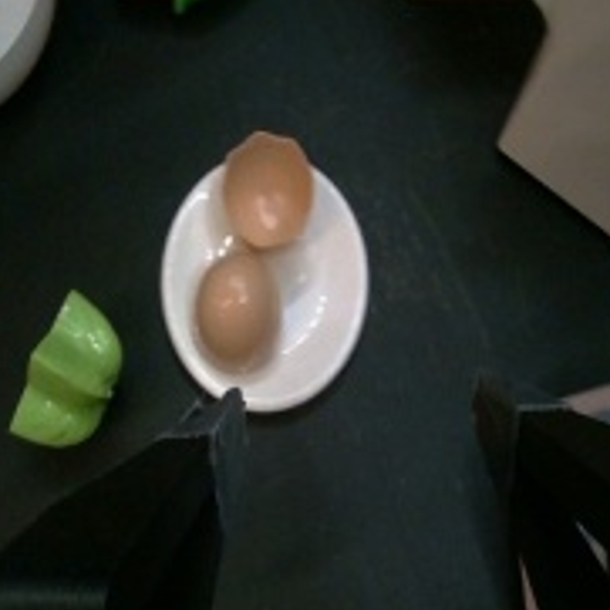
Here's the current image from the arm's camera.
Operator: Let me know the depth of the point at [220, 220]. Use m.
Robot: About 0.265 metres from the camera.
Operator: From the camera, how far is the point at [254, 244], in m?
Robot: About 0.242 metres.
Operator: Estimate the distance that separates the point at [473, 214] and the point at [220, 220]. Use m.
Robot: ~0.130 metres
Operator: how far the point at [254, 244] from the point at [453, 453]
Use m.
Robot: Best guess: 0.118 metres.
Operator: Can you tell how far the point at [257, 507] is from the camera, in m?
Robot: Roughly 0.240 metres from the viewpoint.
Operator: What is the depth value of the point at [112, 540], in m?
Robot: The point at [112, 540] sits about 0.079 metres away.
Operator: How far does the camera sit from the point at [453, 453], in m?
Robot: Roughly 0.245 metres from the viewpoint.
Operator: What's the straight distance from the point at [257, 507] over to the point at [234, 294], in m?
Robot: Just about 0.074 metres.
